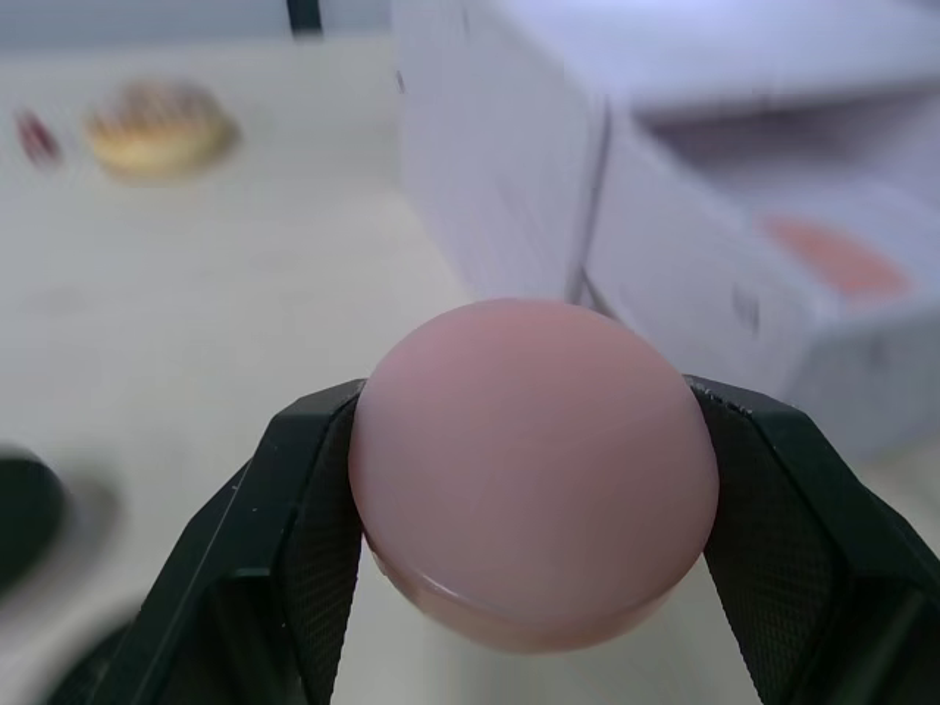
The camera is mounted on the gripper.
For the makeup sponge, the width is 2.1 inches.
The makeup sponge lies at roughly 3.1 inches from the camera.
